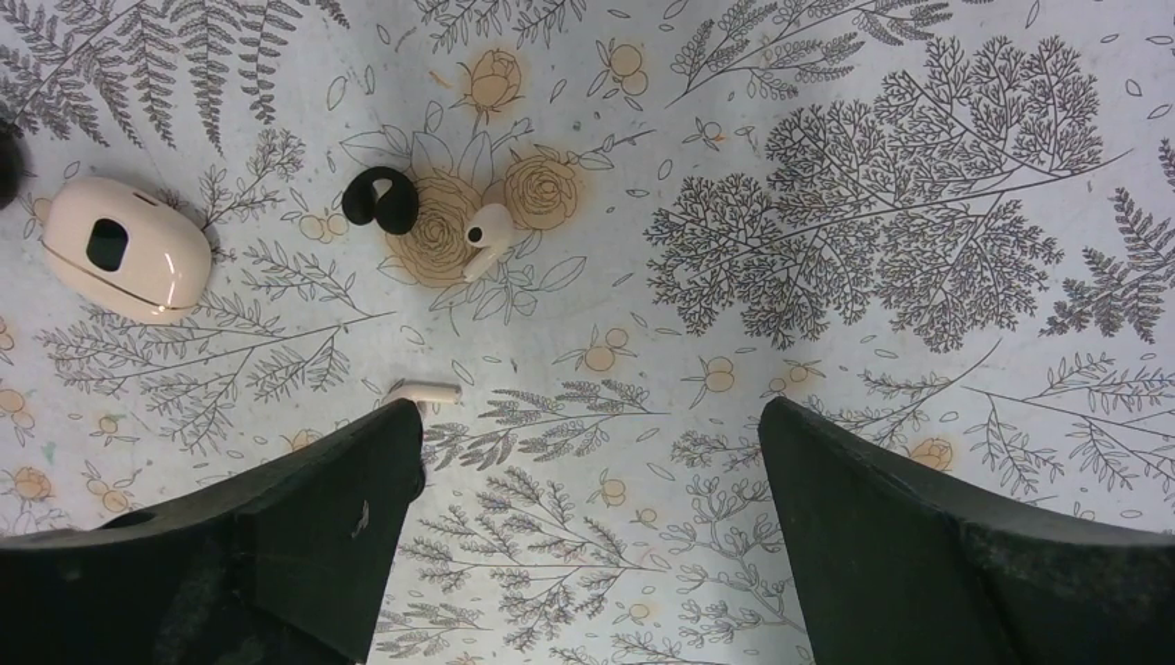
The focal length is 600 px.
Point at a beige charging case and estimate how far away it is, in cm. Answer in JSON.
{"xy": [124, 247], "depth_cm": 20.7}
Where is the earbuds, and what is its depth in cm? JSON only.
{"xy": [485, 227], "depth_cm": 20.3}
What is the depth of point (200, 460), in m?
0.266
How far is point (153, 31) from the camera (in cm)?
20.3
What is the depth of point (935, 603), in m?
0.074
